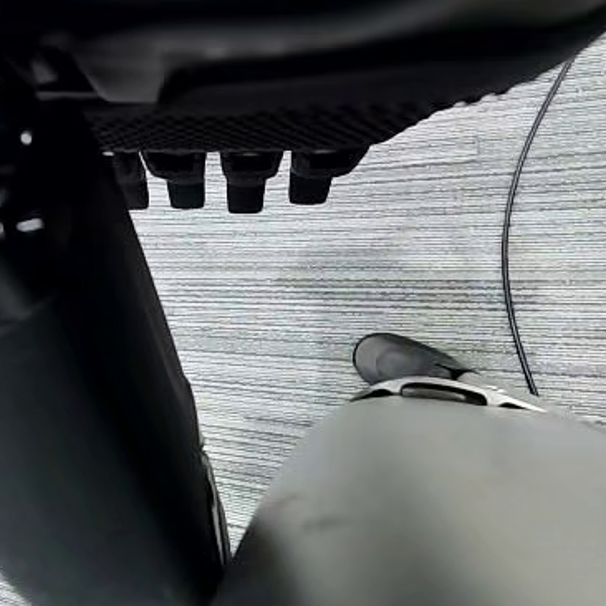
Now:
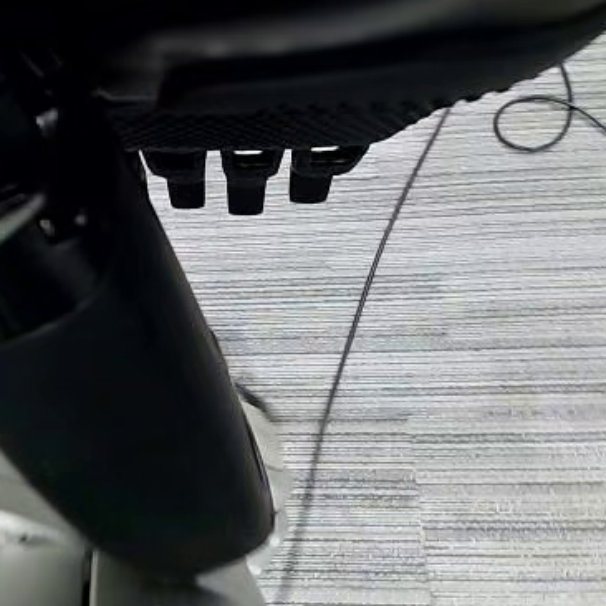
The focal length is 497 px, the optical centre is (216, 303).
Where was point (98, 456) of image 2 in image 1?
on the gripper
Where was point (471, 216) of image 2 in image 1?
[591, 209]
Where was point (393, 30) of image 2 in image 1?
on the gripper
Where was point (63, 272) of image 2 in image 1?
on the gripper
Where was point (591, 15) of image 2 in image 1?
on the gripper
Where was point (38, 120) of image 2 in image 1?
on the gripper
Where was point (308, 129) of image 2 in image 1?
on the gripper
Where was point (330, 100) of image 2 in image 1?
on the gripper
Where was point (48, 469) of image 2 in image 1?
on the gripper
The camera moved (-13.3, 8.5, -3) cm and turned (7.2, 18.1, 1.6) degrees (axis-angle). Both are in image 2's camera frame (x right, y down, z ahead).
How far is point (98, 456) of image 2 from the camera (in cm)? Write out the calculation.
In image 1: it moves with the camera, so can't triangulate
Depth by eye ~ 6.5 cm
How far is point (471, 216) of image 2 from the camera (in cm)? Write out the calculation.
In image 1: (591, 209)
Lens distortion: small
With the camera's turn undone = (591, 209) rotated by (-7.2, -18.1, -1.6) degrees = (382, 276)
Disparity in x = 382 - 471 = -89 px
Pixels from centre = 382 - 216 = 166 px
Depth = (focal length * move right - pixels from centre * move ahead) / disparity = (497 * (-13.3) - 166 * (-3)) / (-89) = (-6610.1 - (-498)) / (-89) = -6112.1 / (-89) = 68.7 cm
